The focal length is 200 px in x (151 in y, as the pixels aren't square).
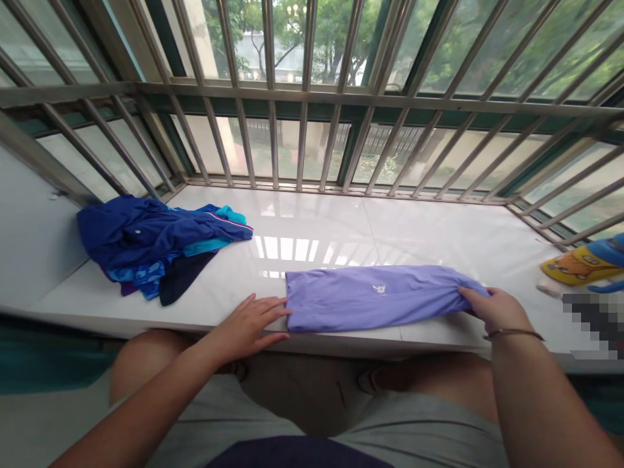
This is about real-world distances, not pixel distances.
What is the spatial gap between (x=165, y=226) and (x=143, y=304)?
249 millimetres

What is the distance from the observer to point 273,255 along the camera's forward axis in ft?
4.92

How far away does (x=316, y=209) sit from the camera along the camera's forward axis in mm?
989

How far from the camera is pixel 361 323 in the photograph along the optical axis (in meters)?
0.45

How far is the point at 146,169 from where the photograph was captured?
671 mm

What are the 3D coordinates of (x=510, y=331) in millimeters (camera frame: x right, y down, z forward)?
(314, 204, 348)

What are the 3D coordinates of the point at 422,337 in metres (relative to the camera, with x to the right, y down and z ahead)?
(0.241, 0.300, 0.470)

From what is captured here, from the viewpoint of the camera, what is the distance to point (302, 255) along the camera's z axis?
4.674ft

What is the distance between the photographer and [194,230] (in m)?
0.50

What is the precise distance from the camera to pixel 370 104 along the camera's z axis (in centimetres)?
57.6

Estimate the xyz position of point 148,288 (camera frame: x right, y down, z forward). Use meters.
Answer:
(-0.399, 0.177, 0.475)

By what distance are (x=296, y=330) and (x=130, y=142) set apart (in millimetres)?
846

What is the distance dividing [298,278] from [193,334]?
0.34 meters

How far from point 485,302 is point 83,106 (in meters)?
1.03

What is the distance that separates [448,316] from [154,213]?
83.5cm

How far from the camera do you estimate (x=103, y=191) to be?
3.617ft

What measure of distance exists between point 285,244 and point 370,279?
87.5 centimetres

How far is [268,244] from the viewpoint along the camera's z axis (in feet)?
4.48
